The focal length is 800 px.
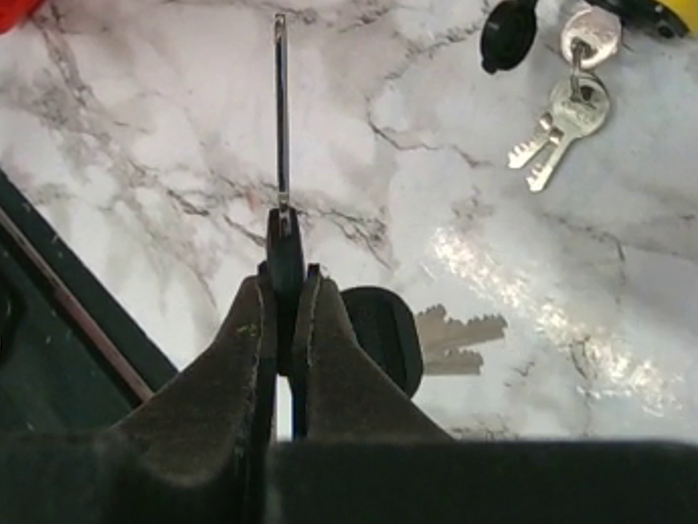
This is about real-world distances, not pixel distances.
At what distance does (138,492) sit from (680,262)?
8.93 inches

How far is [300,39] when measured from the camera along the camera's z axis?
326mm

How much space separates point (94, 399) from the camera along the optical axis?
413mm

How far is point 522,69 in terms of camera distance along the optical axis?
267 mm

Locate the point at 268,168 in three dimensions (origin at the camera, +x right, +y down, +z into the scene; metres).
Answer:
(-0.035, -0.040, 0.337)

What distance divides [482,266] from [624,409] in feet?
0.213

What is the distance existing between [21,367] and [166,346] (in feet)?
0.419

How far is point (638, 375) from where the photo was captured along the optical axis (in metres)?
0.248

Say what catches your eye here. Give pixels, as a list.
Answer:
- key (280, 140)

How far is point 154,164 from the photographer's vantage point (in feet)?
1.252

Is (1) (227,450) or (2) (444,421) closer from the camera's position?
(1) (227,450)

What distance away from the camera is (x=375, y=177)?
0.999 ft

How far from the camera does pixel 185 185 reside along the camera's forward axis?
0.368m

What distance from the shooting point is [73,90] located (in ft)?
1.384

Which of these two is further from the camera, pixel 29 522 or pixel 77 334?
pixel 77 334

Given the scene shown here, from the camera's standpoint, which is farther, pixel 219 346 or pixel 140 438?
pixel 219 346

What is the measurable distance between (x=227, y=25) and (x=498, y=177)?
15.2cm

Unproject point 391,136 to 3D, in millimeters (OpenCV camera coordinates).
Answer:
(16, -48, 300)
